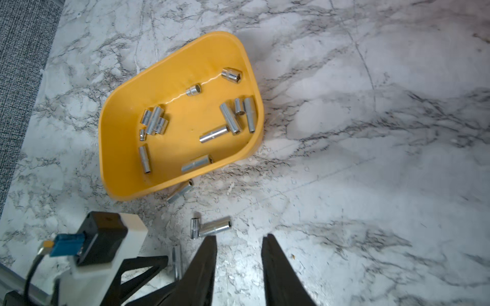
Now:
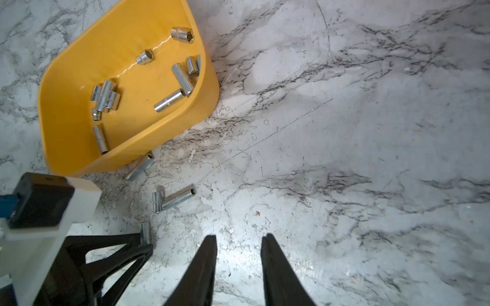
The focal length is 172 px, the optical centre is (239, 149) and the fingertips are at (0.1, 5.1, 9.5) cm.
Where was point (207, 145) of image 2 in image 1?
[246, 181]
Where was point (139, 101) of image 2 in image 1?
[184, 129]
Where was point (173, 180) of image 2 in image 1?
[210, 209]
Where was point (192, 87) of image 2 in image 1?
[238, 126]
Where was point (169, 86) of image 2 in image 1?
[214, 120]
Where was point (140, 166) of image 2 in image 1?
[180, 191]
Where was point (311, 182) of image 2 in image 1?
[349, 236]
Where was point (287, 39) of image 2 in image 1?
[333, 93]
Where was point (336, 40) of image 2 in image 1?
[382, 102]
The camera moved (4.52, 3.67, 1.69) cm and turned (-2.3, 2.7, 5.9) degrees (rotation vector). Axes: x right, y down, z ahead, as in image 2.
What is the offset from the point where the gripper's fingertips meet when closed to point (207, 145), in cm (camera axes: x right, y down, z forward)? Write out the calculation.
Same point in image 1: (246, 181)
Lens distortion: small
With the camera's turn undone = (246, 181) rotated by (2.3, -2.7, -5.9) degrees = (241, 173)
Shift in x = 241 - 207 = 34 px
Pixels from centre = 241 - 239 = 2 px
Depth = (focal length * move right - pixels from centre * move ahead) / shift = (172 * 4.52 - 2 * 1.69) / 34 = (777.44 - 3.38) / 34 = 774.06 / 34 = 22.8 cm
Right of the camera = (x - centre x) * depth / focal length = (207 - 239) * 22.8 / 172 = -4.2 cm
Down from the camera = (y - centre y) * depth / focal length = (145 - 149) * 22.8 / 172 = -0.5 cm
From the fingertips = (right, down, depth) - fingertips = (-4.2, -0.5, 22.8) - (0.1, 5.1, 9.5) = (-4.3, -5.6, 13.3) cm
Between the fingers? no
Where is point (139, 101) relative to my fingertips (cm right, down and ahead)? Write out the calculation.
Same point in image 1: (184, 129)
Lens distortion: small
With the camera's turn undone = (184, 129) rotated by (2.3, -2.7, -5.9) degrees = (172, 128)
Shift in x = 172 - 139 = 33 px
Pixels from centre = 172 - 239 = -67 px
Depth = (focal length * move right - pixels from centre * move ahead) / shift = (172 * 4.52 - (-67) * 1.69) / 33 = (777.44 - (-113.23)) / 33 = 890.67 / 33 = 27.0 cm
Right of the camera: about -15.7 cm
Down from the camera: about -7.0 cm
From the fingertips = (right, down, depth) - fingertips = (-15.7, -7.0, 27.0) - (0.1, 5.1, 9.5) = (-15.8, -12.1, 17.5) cm
Between the fingers? no
